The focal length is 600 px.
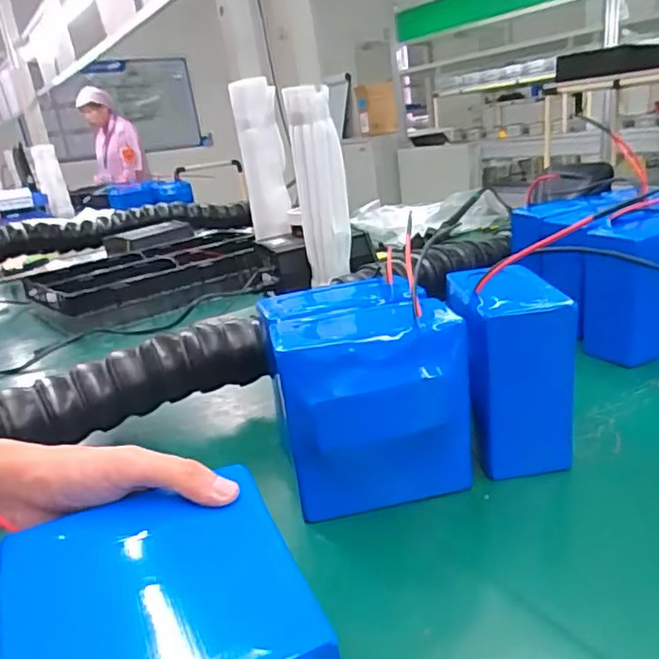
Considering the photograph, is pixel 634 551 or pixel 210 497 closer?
pixel 210 497

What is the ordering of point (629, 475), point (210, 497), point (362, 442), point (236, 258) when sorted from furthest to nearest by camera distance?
point (236, 258)
point (629, 475)
point (362, 442)
point (210, 497)

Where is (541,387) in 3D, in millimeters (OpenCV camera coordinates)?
(169, 46, 467)

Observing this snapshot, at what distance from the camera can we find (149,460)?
1.121ft

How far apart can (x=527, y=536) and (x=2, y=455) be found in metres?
0.379

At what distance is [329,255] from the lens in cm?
95.6

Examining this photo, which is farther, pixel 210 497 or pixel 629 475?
pixel 629 475

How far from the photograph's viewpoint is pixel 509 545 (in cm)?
46.8

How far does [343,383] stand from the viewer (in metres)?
0.419

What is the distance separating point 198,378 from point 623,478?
1.390 feet

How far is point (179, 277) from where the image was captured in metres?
1.097

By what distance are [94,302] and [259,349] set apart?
511mm

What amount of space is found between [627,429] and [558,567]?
14.5 centimetres

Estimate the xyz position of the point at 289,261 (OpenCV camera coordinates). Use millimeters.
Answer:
(-64, -108, 995)

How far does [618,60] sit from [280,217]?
1.940 m

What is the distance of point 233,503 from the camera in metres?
0.343

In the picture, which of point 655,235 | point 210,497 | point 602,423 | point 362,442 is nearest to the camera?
point 210,497

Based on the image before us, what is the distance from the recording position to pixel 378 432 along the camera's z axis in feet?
1.410

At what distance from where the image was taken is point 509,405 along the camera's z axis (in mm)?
467

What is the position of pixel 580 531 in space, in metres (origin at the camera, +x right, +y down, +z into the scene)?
(0.209, 0.168, 0.472)

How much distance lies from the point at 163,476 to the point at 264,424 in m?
0.302

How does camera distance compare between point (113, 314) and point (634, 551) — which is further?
point (113, 314)

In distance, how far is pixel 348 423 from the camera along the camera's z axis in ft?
1.397
